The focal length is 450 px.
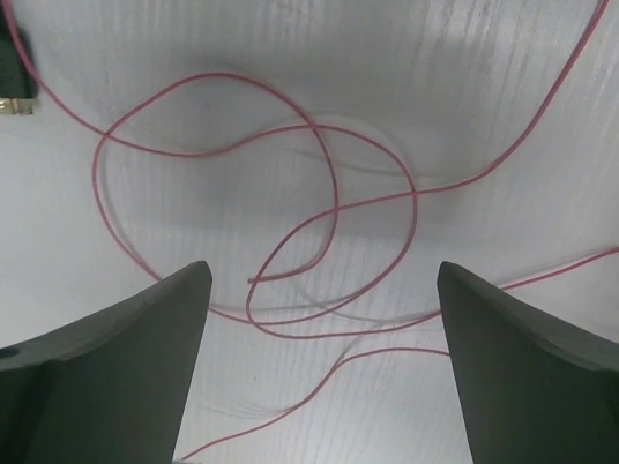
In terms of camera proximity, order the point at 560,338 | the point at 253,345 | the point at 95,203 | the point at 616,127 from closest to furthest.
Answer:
the point at 560,338 < the point at 616,127 < the point at 95,203 < the point at 253,345

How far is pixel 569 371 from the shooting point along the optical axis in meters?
0.068

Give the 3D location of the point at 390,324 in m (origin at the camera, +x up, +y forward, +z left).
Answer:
(-0.038, 0.183, -0.033)

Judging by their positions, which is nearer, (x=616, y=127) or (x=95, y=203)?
(x=616, y=127)

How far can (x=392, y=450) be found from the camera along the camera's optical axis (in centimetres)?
22.0

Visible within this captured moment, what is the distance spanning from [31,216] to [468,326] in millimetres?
162

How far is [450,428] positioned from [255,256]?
125 millimetres

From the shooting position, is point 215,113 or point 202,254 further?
point 202,254

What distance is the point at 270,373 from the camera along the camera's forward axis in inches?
7.99

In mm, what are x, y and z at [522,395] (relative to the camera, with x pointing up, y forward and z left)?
(-31, 85, -41)

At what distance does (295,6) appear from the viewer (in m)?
0.131

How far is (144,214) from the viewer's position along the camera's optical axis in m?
0.169

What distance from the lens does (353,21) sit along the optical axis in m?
0.131

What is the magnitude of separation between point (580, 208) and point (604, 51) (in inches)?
2.03

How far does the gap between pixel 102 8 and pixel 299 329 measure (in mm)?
134

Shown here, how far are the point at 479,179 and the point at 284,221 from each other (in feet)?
0.228

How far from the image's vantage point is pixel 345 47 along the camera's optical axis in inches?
5.30

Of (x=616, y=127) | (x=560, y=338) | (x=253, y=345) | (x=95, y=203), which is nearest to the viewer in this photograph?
(x=560, y=338)

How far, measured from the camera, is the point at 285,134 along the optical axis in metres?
0.149

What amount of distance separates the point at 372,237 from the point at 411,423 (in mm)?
101

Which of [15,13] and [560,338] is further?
[15,13]

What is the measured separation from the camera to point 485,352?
0.105 m

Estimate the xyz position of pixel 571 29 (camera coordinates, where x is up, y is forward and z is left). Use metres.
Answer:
(0.059, 0.126, -0.076)
